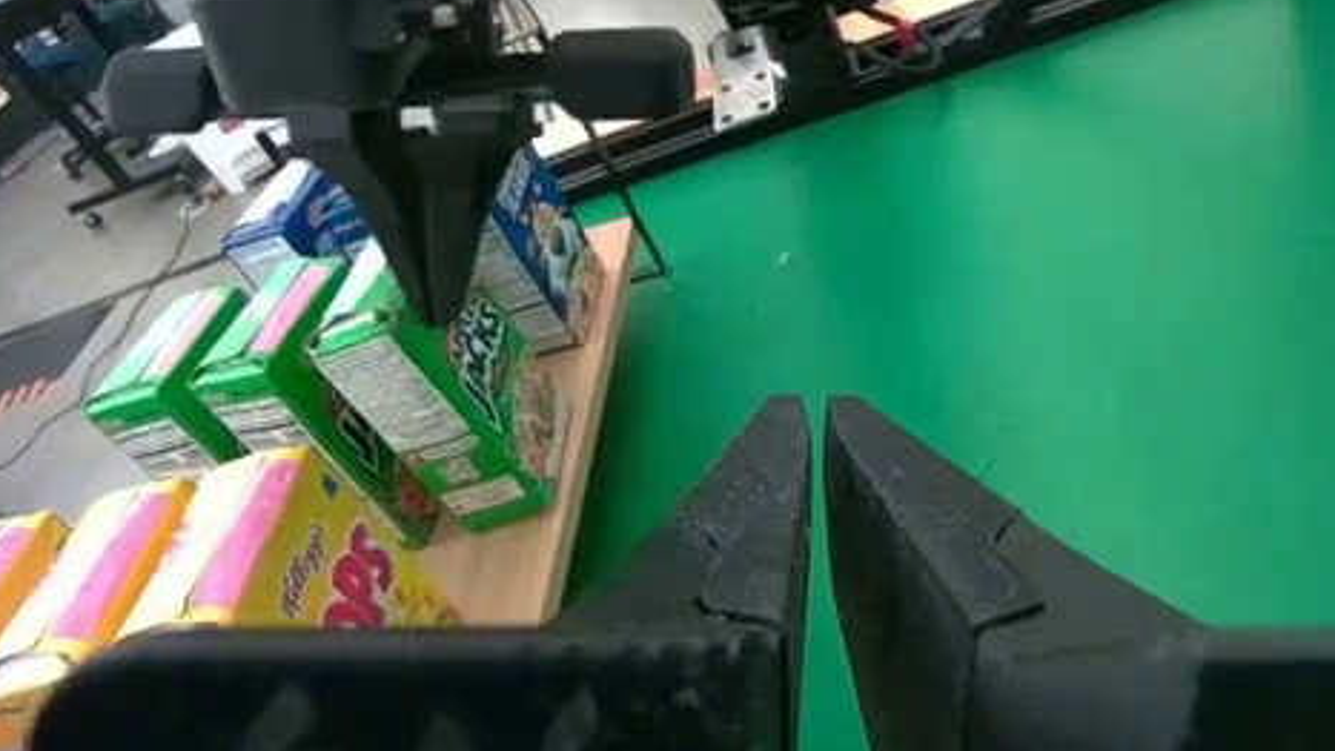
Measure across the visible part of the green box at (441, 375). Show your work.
Real size ≈ 12.9 cm
Edges: (351, 276), (552, 496)
Apparent size = √((552 - 351)² + (496 - 276)²) = 298 px
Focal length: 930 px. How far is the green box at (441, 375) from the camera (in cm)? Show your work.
Depth = focal length · real size / apparent size = 930 · 12.9 / 298 = 40.3 cm
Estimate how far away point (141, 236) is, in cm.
365.9
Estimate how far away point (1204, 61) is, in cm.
57.7
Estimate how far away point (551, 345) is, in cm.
50.3
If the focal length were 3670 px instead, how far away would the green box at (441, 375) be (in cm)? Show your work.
Depth = focal length · real size / apparent size = 3670 · 12.9 / 298 = 158.9 cm
